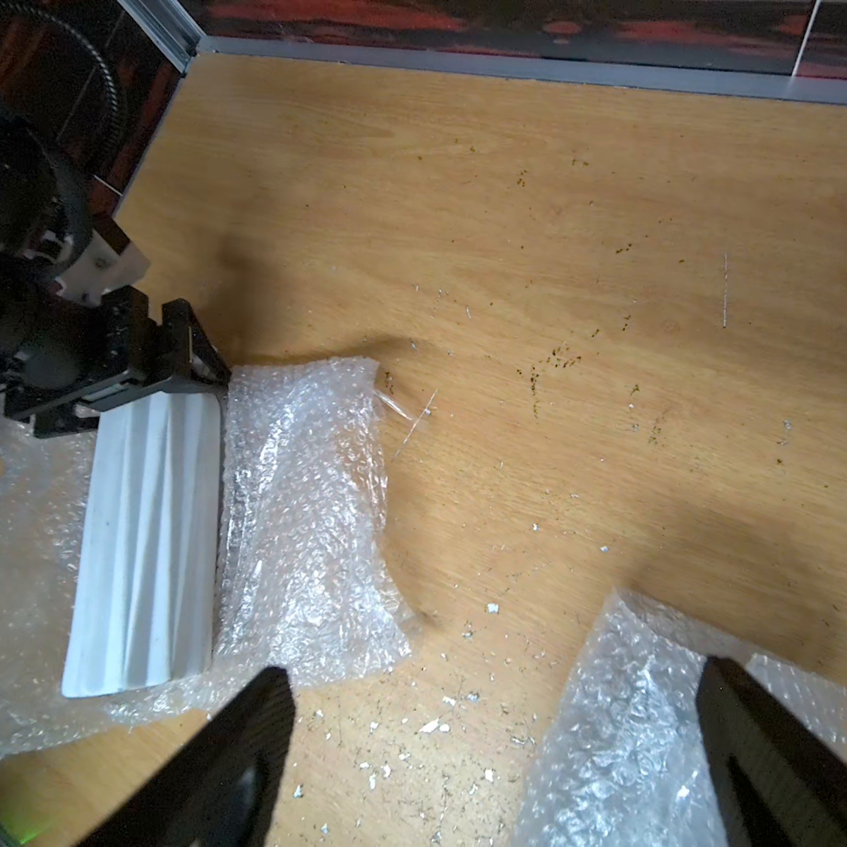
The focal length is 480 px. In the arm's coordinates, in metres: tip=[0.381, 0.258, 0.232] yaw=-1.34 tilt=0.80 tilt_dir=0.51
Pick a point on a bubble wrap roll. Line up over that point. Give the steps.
Bubble wrap roll: pixel (617, 781)
Spot straight below the gripper: (581, 614)
Error right in the picture ~ 0.020 m
Error up in the picture ~ -0.054 m
Picture right, in the arm's axes = (cos(yaw), sin(yaw)) = (cos(-1.34), sin(-1.34)) = (0.229, -0.973)
Picture up, in the arm's axes = (-sin(yaw), cos(yaw)) = (0.973, 0.229)
Move = error right * picture right + error up * picture up = 0.020 * (0.229, -0.973) + (-0.054) * (0.973, 0.229) = (-0.048, -0.032) m
New position = tip + move = (0.381, 0.258) + (-0.048, -0.032) = (0.333, 0.226) m
Distance to move = sqrt((-0.048)**2 + (-0.032)**2) = 0.058 m
Lined up before the move (within 0.02 m)? 0.058 >= 0.02, so no
